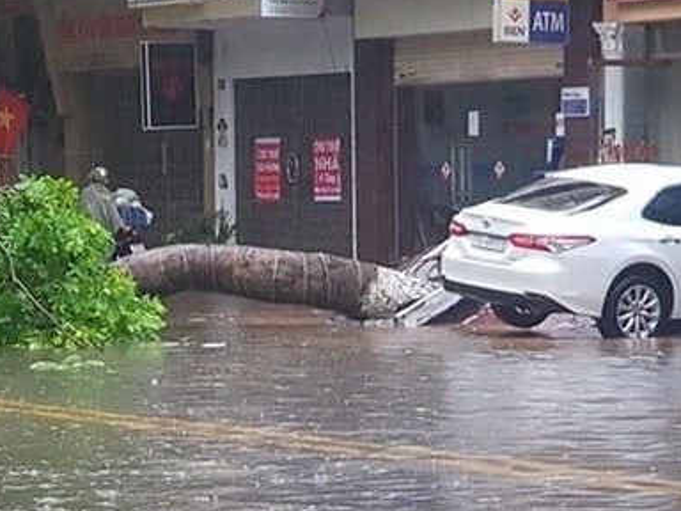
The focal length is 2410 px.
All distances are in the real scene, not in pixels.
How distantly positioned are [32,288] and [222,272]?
4793mm

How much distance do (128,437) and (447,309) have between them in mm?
11594

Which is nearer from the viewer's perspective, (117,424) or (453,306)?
(117,424)

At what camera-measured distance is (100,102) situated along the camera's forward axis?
38631 millimetres

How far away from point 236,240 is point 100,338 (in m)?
15.4

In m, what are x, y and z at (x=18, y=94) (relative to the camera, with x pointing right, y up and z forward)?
(-5.18, 2.58, 38.86)

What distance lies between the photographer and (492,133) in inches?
1231

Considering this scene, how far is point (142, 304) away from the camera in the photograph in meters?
20.9

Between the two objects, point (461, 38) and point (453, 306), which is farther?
point (461, 38)

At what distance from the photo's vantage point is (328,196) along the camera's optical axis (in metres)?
33.7

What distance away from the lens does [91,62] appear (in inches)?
1500

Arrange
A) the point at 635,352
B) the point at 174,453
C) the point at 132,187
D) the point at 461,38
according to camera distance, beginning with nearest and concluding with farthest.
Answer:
the point at 174,453 < the point at 635,352 < the point at 461,38 < the point at 132,187

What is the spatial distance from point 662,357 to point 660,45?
33.3 feet

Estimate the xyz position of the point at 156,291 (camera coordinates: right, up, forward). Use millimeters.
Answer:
(-1893, -375, 24915)

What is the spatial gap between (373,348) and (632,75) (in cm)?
914

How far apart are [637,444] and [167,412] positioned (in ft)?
10.9

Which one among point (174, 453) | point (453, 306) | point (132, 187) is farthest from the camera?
point (132, 187)

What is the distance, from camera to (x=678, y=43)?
92.9 ft

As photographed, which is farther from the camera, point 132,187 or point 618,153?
point 132,187

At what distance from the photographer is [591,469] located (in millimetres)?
11788

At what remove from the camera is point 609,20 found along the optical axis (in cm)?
2856

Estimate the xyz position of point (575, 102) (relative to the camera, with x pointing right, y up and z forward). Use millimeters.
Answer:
(2843, 1856, 29150)

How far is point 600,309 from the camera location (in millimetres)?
21477
